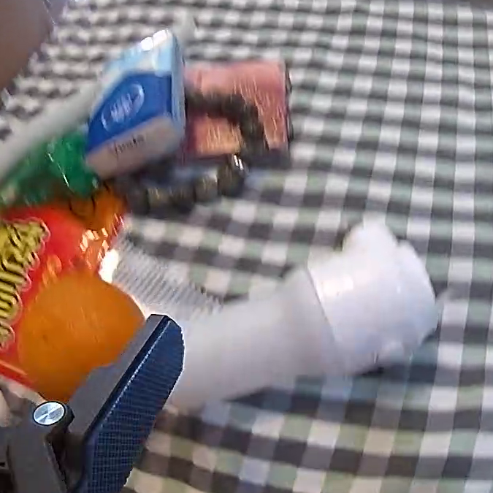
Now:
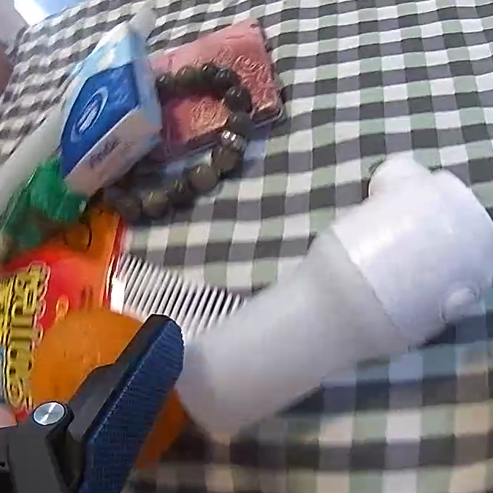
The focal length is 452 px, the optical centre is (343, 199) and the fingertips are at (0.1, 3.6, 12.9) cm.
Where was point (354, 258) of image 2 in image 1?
[319, 295]
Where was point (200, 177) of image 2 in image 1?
[204, 190]
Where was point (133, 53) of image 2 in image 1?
[173, 65]
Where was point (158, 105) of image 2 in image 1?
[184, 119]
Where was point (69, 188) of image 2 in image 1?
[87, 165]
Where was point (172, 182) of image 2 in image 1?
[178, 185]
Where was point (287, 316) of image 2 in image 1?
[253, 329]
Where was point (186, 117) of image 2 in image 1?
[204, 133]
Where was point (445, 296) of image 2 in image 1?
[382, 344]
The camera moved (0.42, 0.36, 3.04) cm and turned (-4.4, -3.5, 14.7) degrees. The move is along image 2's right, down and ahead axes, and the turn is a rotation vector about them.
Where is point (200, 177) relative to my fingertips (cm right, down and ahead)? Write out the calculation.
Match in image 1: (204, 190)
Lens distortion: small
Corrected for the turn = (204, 190) rotated by (4.4, 3.5, -14.7) degrees = (231, 188)
Shift in x = 231 - 200 = 31 px
Pixels from centre = 231 - 343 = -112 px
Depth = (focal length * move right - pixels from centre * move ahead) / shift = (452 * 0.42 - (-112) * 3.04) / 31 = (189.84 - (-340.48)) / 31 = 530.32 / 31 = 17.1 cm
Right of the camera: about -5.6 cm
Down from the camera: about -0.8 cm
From the fingertips = (right, down, depth) - fingertips = (-5.6, -0.8, 17.1) - (0.1, 3.6, 12.9) = (-5.7, -4.4, 4.2) cm
Between the fingers? no
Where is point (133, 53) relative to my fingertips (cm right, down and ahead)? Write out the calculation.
Match in image 1: (173, 65)
Lens distortion: too large to triangulate
Depth by eye: about 17.6 cm
Right of the camera: about -9.2 cm
Down from the camera: about -6.4 cm
From the fingertips = (right, down, depth) - fingertips = (-9.2, -6.4, 17.6) - (0.1, 3.6, 12.9) = (-9.3, -10.0, 4.7) cm
Between the fingers? no
